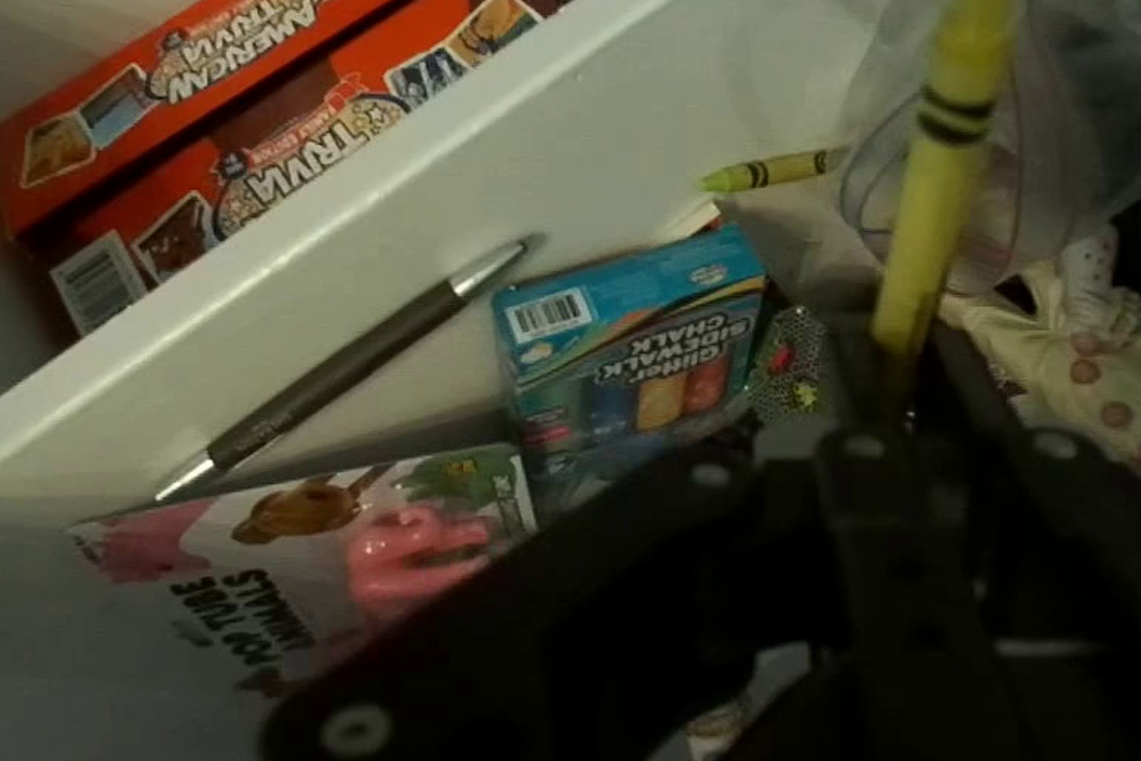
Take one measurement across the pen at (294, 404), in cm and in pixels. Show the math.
True span ≈ 14.1 cm
Opposite edges: (159, 501), (534, 234)
Apparent span = sqrt((534 - 159)^2 + (501 - 234)^2) = 460 px
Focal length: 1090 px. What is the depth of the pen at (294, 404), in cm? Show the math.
Distance = focal length * true span / apparent span = 1090 * 14.1 / 460 = 33.4 cm
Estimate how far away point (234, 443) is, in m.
0.329
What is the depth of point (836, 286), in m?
0.448
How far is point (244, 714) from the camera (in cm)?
46.7
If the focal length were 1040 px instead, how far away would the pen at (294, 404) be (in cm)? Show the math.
Distance = focal length * true span / apparent span = 1040 * 14.1 / 460 = 31.9 cm
